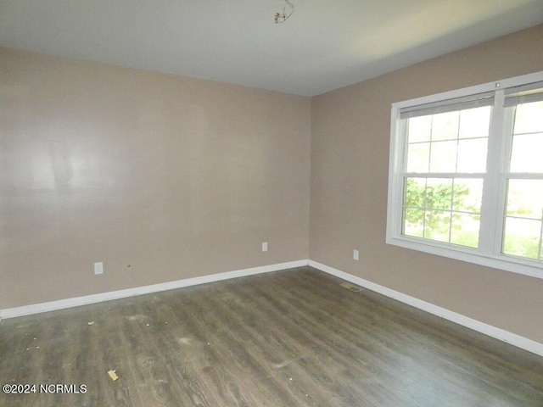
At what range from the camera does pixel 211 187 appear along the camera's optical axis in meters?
3.65

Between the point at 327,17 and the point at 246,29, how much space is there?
2.01 feet

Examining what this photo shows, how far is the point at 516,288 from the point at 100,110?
4091 mm

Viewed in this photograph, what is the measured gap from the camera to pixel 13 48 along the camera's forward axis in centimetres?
262

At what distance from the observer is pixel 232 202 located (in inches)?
150

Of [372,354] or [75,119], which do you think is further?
[75,119]

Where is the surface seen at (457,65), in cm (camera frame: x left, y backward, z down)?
(-166, -262, -123)

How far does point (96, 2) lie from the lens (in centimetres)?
191

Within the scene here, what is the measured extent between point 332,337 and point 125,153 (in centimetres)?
274

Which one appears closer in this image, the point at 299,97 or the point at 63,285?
the point at 63,285

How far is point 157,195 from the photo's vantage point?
3.34 m

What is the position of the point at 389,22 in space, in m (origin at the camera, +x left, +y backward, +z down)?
(-0.85, -2.12, -1.31)

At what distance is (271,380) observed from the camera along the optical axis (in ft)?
6.37

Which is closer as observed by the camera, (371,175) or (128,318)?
(128,318)

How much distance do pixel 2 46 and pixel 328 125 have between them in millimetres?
3488

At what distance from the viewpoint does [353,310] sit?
2.97 meters

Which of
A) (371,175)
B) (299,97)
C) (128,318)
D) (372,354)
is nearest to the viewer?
(372,354)

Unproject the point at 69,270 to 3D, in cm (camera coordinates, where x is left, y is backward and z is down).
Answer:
(205, -298, 68)

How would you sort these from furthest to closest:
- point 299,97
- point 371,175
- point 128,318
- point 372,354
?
1. point 299,97
2. point 371,175
3. point 128,318
4. point 372,354

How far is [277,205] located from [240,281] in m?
1.16

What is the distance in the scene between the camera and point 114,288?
3195 millimetres

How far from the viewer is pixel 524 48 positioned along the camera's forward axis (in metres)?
2.23

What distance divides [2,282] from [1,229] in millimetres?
503
